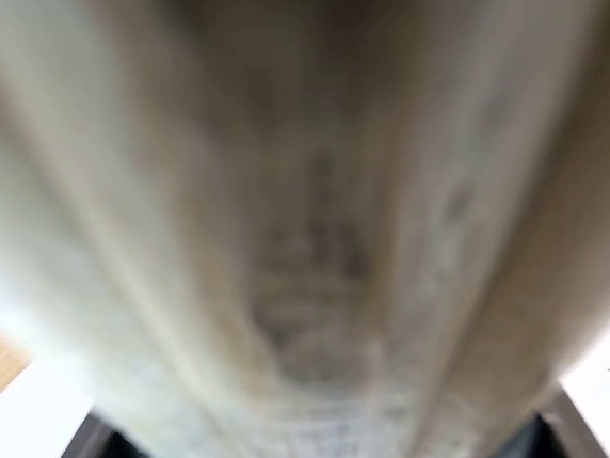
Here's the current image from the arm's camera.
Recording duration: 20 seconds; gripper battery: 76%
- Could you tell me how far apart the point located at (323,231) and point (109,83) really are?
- Approx. 3.2 centimeters.
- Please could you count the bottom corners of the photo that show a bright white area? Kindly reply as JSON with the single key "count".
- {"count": 2}
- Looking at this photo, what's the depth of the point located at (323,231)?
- Approx. 3.8 centimeters.
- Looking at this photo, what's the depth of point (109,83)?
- Approx. 4.2 centimeters.
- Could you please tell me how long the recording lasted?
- The recording lasted 20 seconds.
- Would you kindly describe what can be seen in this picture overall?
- A very blurry, beige and brown surface with ridges or folds fills most of the view, with some darker smudged markings near the middle. Bright white areas and dark edges show in the two lower corners, and there is a small patch of orange-brown at the lower left. The object is too out of focus to identify with confidence.
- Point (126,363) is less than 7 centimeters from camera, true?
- Yes.
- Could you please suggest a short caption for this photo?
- Blurry close-up of a beige, ridged surface
